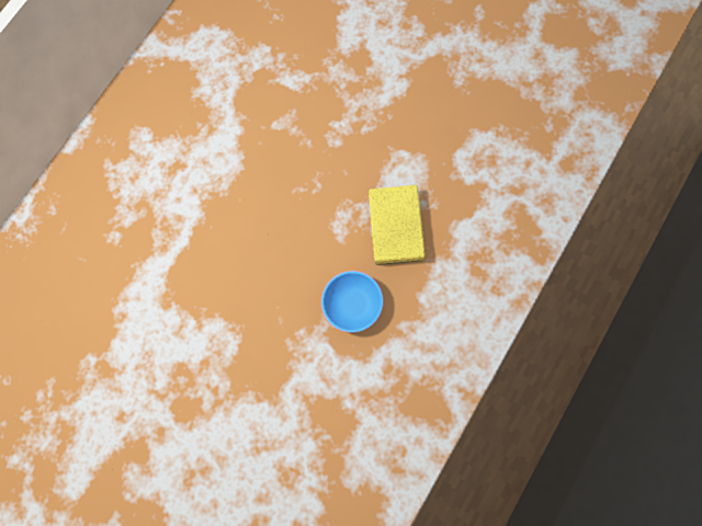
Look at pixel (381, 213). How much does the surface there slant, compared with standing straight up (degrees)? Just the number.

90

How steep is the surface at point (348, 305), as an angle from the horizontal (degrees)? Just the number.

0

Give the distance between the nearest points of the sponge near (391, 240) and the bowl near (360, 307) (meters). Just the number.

0.024

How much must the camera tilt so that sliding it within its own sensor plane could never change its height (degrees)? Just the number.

14

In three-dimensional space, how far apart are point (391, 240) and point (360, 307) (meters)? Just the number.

0.106

